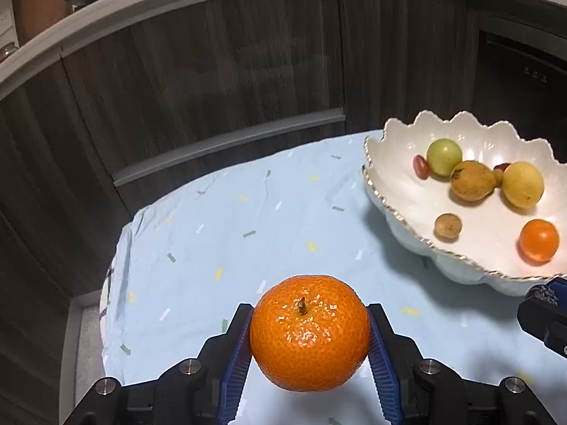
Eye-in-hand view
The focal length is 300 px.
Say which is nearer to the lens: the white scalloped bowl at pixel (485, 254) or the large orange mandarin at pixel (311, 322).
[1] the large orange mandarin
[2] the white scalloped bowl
1
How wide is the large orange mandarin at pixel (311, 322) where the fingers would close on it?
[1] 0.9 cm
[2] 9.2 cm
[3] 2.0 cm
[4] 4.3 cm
4
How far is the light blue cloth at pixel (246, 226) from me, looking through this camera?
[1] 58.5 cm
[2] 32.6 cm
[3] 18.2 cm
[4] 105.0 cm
2
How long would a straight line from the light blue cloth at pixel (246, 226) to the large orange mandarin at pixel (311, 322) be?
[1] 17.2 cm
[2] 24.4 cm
2
